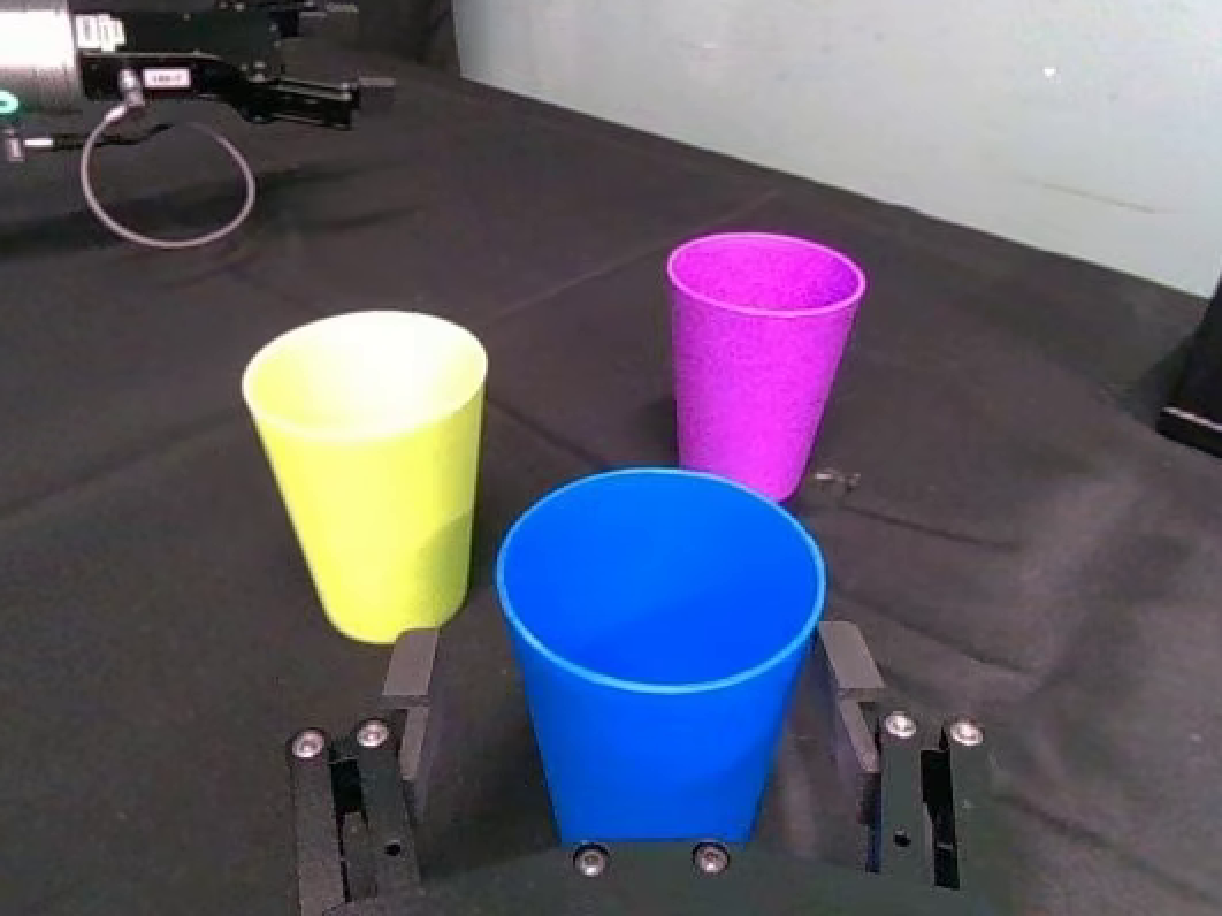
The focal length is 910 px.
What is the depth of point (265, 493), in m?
0.32
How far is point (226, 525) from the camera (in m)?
0.31
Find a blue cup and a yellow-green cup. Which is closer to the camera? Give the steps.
Blue cup: at (661, 588), depth ≈ 21.1 cm
Yellow-green cup: at (364, 399), depth ≈ 27.1 cm
Comparison: 21.1 < 27.1
Closer to the camera: blue cup
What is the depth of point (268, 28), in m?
0.47
